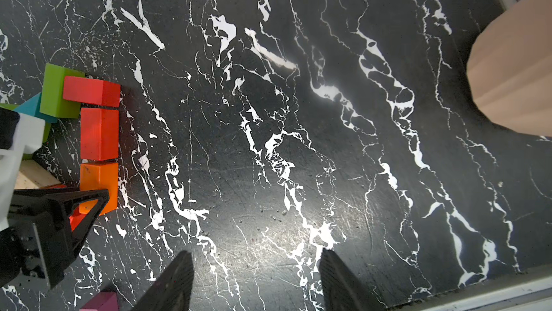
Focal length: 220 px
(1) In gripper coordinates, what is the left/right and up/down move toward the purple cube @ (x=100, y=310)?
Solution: Left: 204 mm and down: 220 mm.
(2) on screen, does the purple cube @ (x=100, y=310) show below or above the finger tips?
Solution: Below.
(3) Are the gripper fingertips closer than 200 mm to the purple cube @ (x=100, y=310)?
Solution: No.
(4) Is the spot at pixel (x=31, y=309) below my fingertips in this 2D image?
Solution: Yes.
